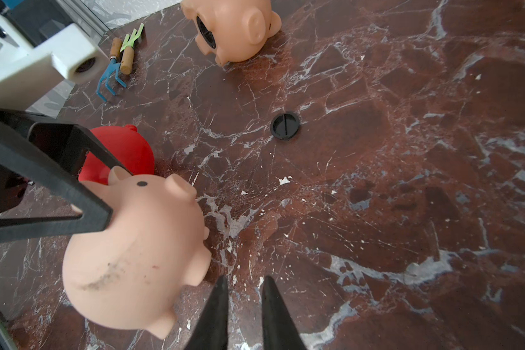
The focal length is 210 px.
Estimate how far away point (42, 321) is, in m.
0.321
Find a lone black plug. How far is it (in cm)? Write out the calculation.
Location: (285, 125)
Opposite edges: (272, 134), (297, 116)
Span in pixels = sqrt((297 - 272)^2 + (134 - 116)^2) = 31 px
Actual span ≈ 3.6 cm
Depth = focal length * actual span / span in pixels = 210 * 3.6 / 31 = 24.4 cm
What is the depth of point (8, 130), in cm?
12.1
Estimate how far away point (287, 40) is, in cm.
31.2
